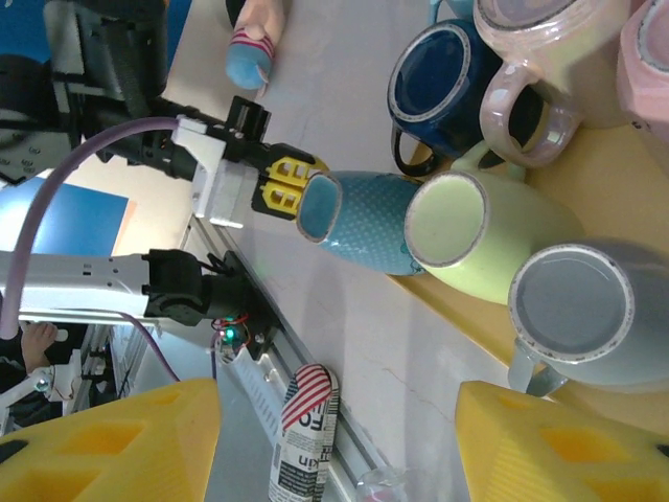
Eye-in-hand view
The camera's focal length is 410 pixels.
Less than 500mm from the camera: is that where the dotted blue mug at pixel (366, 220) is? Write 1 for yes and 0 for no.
1
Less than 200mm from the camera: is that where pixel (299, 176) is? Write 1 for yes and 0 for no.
0
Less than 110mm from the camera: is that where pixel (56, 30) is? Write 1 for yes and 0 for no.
0
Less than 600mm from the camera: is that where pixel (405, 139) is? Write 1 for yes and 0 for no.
1
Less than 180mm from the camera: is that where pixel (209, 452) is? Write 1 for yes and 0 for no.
1
